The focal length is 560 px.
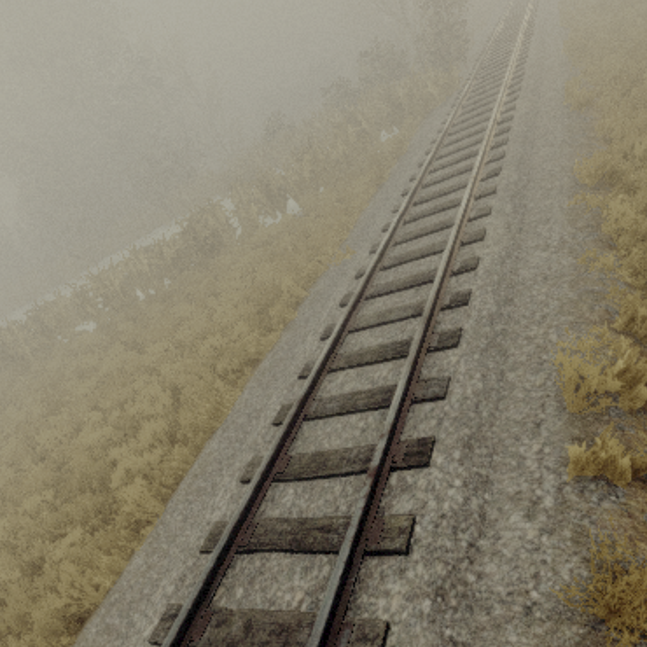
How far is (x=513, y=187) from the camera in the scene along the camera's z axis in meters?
11.2

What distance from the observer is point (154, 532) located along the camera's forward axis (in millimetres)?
7135

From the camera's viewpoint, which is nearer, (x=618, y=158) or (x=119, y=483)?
(x=119, y=483)

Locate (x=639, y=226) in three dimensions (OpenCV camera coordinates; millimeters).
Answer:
(4301, -1317, 7961)

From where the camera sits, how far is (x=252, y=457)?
7.18 meters

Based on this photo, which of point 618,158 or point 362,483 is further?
point 618,158

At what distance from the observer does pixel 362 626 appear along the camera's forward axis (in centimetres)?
439

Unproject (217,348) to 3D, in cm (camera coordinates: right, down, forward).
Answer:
(-231, 56, 1196)

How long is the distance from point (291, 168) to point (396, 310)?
49.4ft

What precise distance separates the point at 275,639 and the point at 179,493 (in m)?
3.42

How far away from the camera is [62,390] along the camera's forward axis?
14.8 metres

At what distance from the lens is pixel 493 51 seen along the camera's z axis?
26.5 meters

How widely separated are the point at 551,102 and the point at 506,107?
50.8 inches

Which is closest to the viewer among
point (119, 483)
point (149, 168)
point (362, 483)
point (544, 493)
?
point (544, 493)

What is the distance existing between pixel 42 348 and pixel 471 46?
29.5m

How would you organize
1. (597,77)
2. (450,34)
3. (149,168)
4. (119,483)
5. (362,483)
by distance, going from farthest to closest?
(149,168)
(450,34)
(597,77)
(119,483)
(362,483)

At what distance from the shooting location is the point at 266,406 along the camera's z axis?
337 inches

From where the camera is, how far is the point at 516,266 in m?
8.65

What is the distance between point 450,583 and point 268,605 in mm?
1701

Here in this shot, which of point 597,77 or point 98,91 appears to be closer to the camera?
point 597,77
